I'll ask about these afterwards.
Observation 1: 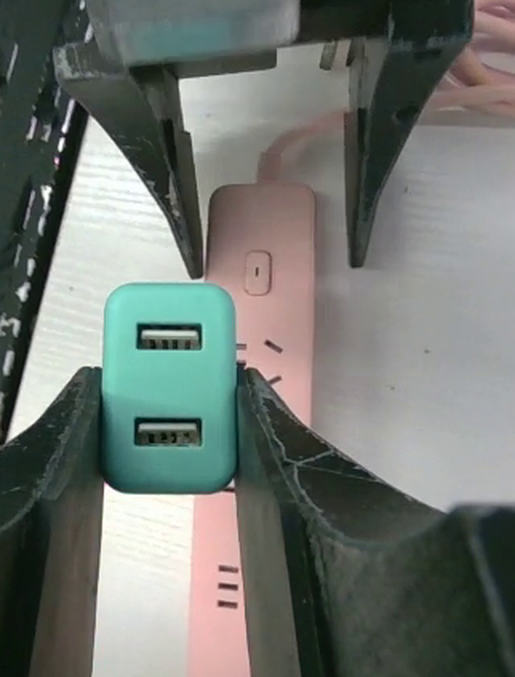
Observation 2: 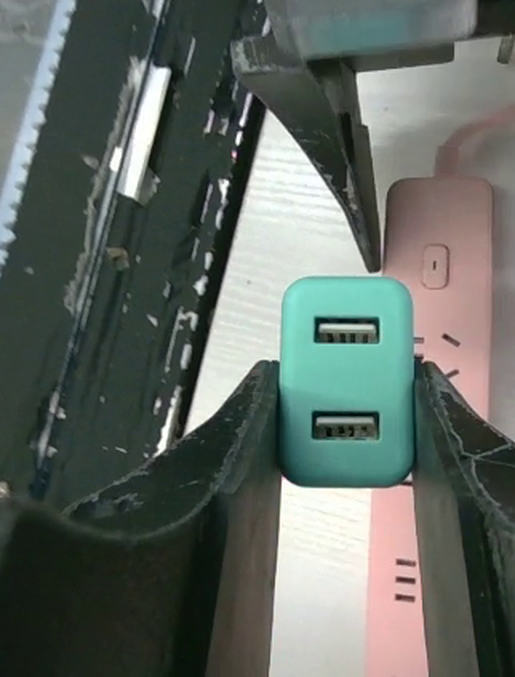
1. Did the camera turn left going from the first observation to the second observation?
Yes
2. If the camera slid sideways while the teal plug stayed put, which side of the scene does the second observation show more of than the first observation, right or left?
Left
